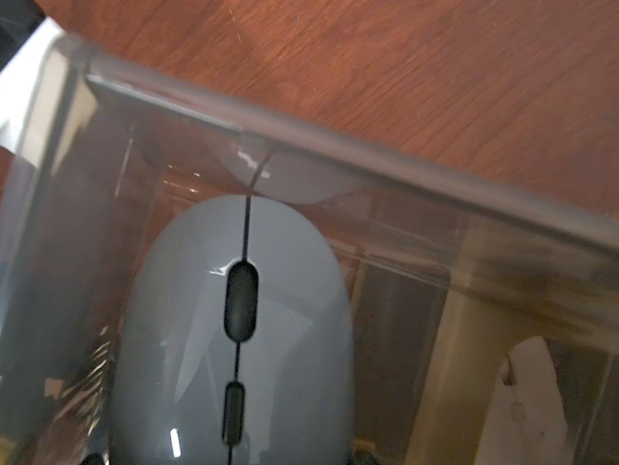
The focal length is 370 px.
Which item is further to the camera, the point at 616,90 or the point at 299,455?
the point at 616,90

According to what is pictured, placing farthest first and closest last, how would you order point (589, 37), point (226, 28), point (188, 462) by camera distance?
point (589, 37), point (226, 28), point (188, 462)

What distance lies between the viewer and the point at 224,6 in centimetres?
19.0

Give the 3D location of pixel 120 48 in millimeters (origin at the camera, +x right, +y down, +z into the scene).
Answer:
(-93, -84, 175)

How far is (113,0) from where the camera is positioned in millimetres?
174

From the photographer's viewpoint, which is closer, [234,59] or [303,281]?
[303,281]

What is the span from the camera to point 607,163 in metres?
0.255

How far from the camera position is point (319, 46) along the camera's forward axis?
20.5cm

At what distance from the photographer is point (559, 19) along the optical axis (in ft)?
0.804

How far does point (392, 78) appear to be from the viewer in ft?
0.710

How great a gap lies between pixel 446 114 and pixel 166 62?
0.490 feet

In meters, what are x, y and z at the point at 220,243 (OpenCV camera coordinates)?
(-0.021, 0.002, 0.083)

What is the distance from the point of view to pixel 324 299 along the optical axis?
0.088 meters

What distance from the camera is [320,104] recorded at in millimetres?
205

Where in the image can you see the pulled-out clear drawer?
[408, 177]

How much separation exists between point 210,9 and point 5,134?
134 millimetres

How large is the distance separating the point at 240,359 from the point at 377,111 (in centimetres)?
16.7
